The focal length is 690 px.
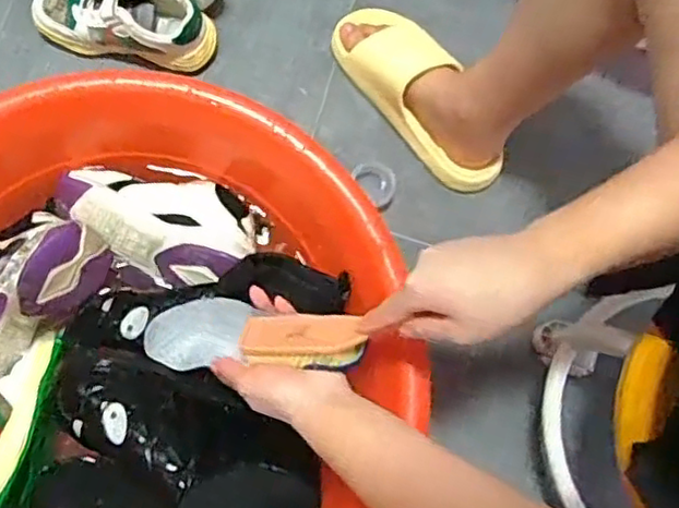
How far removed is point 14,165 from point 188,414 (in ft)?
0.970

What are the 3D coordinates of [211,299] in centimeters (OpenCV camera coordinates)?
(-11.7, 4.1, 61.9)

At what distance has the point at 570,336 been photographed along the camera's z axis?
0.700m

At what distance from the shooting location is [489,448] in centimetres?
77.0

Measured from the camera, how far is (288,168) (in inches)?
25.11

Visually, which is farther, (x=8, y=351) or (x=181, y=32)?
(x=181, y=32)

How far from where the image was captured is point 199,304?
24.41 inches

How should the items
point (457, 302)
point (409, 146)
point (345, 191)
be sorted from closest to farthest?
1. point (457, 302)
2. point (345, 191)
3. point (409, 146)

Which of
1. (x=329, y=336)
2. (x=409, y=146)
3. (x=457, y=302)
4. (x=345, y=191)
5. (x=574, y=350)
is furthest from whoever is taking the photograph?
(x=409, y=146)

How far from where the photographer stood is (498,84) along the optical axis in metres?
0.701

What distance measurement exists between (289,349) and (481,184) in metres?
0.342

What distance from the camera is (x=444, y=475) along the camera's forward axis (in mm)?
458

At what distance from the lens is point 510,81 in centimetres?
68.7

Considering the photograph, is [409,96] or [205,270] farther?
[409,96]

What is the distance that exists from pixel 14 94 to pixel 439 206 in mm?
492

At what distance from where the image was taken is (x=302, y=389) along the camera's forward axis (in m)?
0.538

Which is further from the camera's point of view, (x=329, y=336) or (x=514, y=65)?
(x=514, y=65)

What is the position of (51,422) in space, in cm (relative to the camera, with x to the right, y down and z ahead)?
(-25.6, 15.1, 59.7)

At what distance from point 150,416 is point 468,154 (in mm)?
433

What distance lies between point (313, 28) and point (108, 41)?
25.1cm

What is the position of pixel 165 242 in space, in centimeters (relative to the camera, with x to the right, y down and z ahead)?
(-16.8, -1.0, 64.8)

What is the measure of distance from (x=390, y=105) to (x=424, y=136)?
0.174 ft

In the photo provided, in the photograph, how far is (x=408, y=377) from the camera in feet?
1.933
